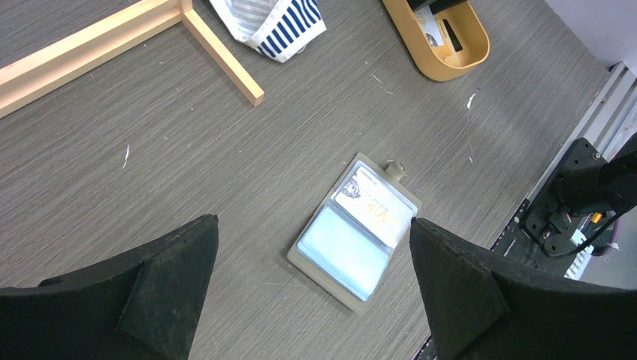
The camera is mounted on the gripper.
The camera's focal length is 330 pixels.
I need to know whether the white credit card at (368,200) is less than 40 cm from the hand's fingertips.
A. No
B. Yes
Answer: B
